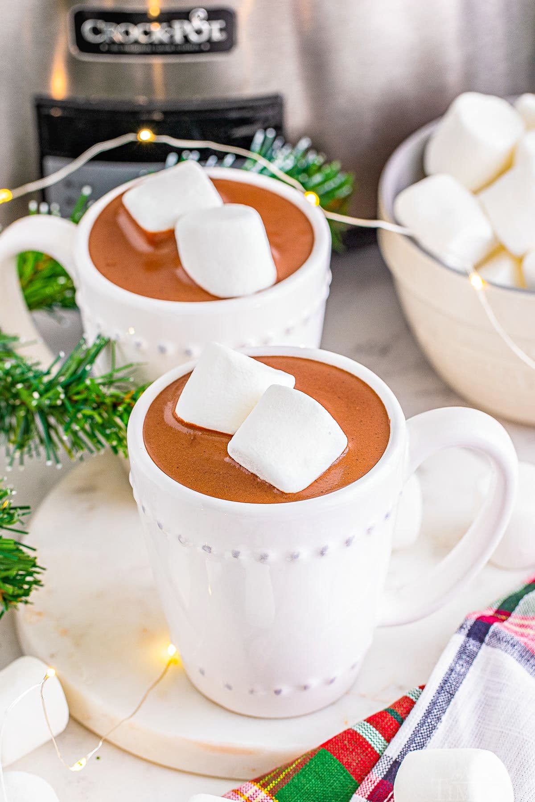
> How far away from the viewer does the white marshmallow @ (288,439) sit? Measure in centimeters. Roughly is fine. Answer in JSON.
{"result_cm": 40}
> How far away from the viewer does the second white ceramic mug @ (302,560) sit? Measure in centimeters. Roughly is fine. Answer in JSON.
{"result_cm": 40}
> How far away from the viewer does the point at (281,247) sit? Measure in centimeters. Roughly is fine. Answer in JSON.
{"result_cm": 50}
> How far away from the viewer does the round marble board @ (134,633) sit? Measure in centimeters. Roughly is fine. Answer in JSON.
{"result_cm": 48}
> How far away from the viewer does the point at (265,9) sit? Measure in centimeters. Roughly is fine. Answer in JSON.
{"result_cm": 55}
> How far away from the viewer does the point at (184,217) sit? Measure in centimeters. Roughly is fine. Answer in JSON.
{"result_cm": 49}
